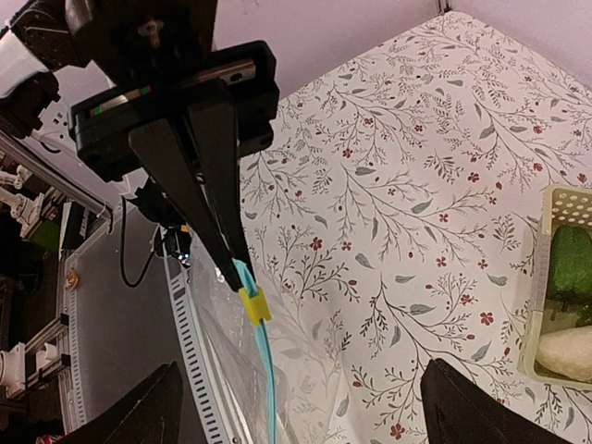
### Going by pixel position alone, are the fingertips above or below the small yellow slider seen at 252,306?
below

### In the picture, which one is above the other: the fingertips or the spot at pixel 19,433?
the fingertips

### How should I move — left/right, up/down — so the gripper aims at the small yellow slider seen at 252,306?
0.8 inches to the left, 0.2 inches up

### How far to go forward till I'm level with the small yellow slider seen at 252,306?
1.3 inches

